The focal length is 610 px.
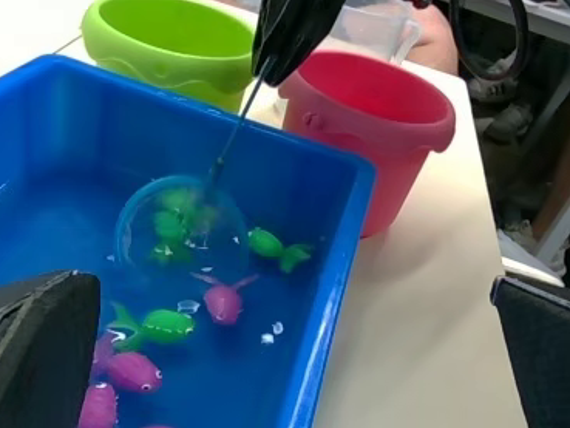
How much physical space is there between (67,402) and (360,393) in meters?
0.239

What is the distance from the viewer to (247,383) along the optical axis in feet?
0.870

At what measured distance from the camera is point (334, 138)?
35.7 centimetres

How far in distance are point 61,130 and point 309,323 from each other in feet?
0.661

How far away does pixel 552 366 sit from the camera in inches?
3.12

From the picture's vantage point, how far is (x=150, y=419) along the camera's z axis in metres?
0.237

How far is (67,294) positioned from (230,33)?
15.72 inches

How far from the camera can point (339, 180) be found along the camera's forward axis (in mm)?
332

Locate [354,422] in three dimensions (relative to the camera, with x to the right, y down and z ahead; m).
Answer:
(0.033, 0.099, 0.282)

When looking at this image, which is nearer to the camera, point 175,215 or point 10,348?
point 10,348

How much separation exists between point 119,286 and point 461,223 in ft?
0.956

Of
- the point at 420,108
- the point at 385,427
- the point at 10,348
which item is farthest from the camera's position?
the point at 420,108

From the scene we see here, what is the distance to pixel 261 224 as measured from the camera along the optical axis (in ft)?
1.147

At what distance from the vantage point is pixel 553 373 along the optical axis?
0.079 m

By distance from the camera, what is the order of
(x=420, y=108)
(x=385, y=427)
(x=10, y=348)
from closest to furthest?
(x=10, y=348)
(x=385, y=427)
(x=420, y=108)

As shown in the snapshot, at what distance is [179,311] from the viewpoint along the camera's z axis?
29.2 centimetres

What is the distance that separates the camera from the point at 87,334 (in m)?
0.090

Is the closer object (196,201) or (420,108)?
(196,201)

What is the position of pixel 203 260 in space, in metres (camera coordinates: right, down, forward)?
(-0.045, 0.025, 0.329)

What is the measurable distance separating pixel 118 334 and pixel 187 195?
0.318ft

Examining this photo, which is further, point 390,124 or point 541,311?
point 390,124

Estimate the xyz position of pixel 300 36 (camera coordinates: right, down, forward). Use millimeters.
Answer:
(8, -90, 315)

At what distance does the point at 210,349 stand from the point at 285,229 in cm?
9.6
